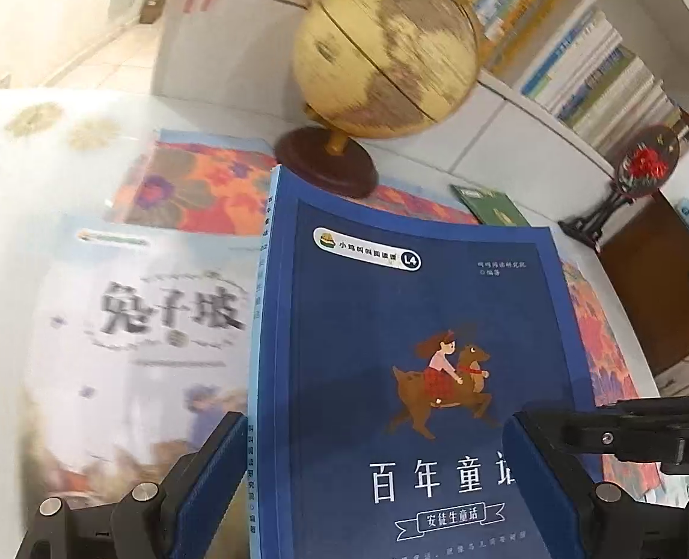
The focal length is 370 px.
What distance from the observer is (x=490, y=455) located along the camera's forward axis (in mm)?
130

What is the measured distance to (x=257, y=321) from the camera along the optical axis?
12.7cm

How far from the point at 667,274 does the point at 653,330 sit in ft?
0.446

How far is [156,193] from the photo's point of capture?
30.6 centimetres

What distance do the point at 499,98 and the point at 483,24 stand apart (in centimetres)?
12.8

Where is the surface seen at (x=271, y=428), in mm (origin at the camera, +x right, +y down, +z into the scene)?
(-25, 48, 112)

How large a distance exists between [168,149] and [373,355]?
1.083 ft

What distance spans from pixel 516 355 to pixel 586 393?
0.154 ft

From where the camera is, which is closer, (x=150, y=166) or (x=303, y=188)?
(x=303, y=188)

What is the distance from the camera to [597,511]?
0.052 metres

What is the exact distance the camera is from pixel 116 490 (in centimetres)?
12.7

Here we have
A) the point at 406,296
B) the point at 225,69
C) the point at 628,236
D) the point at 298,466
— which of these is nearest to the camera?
the point at 298,466

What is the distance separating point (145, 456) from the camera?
143 millimetres

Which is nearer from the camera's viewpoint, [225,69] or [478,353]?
[478,353]

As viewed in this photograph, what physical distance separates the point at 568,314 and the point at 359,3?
0.986 ft

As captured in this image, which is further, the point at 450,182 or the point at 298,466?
the point at 450,182

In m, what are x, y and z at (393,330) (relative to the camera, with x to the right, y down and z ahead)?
(0.020, 0.021, 0.149)

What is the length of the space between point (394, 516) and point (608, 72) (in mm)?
781

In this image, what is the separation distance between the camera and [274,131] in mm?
475

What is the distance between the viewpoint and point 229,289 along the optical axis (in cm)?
22.2

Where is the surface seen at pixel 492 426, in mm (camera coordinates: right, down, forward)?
(62, 61, 137)

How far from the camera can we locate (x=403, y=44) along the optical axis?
0.877ft

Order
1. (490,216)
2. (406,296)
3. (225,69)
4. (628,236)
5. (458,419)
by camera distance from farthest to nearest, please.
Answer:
(628,236) → (490,216) → (225,69) → (406,296) → (458,419)
